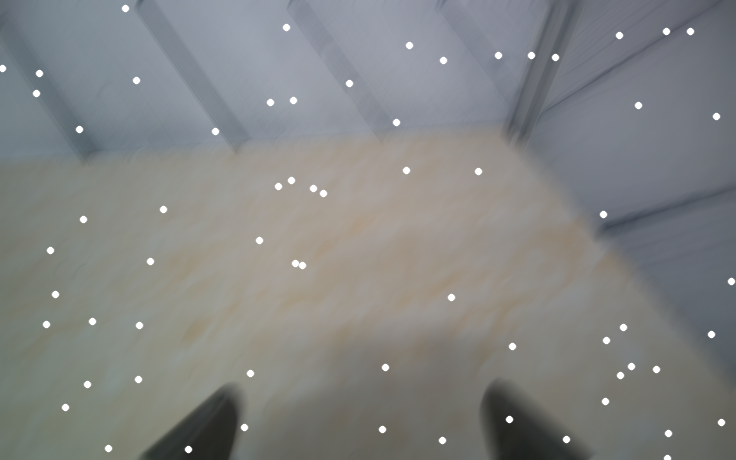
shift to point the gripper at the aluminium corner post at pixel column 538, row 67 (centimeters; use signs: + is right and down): [22.8, -13.0]
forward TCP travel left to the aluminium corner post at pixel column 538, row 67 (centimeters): 34.0
